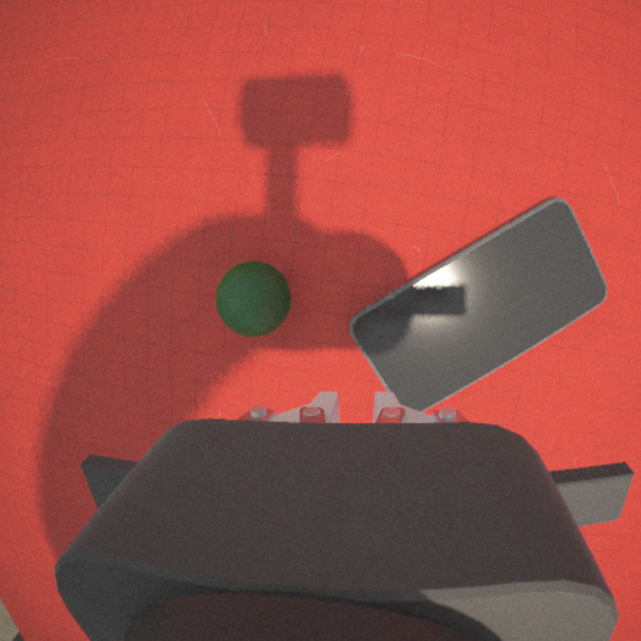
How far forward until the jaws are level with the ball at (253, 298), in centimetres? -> Estimated 7.0 cm.
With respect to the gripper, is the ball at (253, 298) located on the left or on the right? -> The answer is left.
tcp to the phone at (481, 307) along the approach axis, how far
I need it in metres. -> Approx. 0.101 m.
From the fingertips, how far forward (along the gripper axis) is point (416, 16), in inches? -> 4.6 in.
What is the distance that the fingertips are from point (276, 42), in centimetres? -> Close to 20.5 cm.
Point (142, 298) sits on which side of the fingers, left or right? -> Hmm, left.
